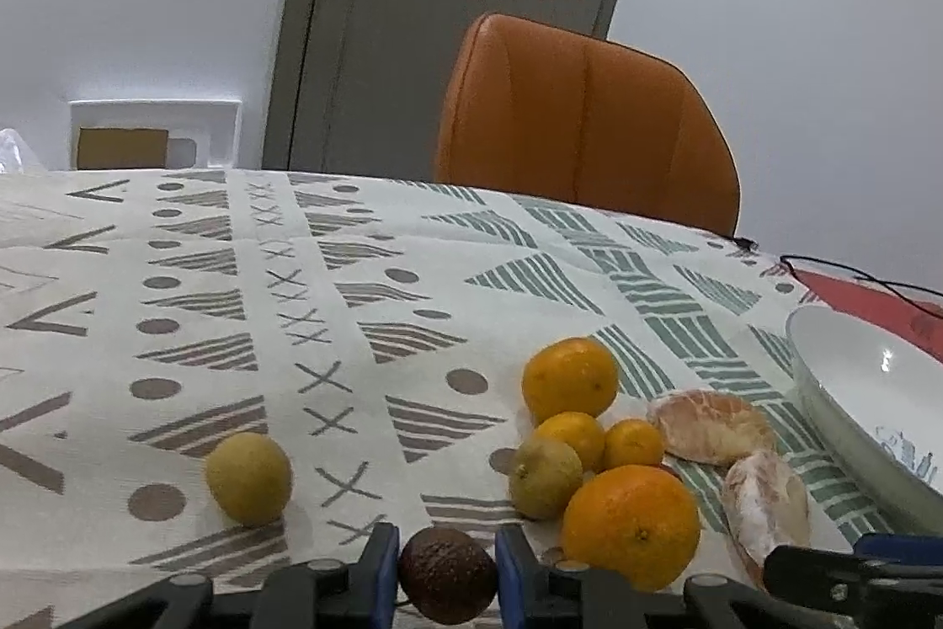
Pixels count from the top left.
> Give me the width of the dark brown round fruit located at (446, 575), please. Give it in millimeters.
22
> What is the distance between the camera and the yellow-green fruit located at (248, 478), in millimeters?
172
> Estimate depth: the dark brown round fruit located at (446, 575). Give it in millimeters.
125
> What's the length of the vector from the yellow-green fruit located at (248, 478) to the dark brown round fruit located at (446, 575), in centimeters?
7.5
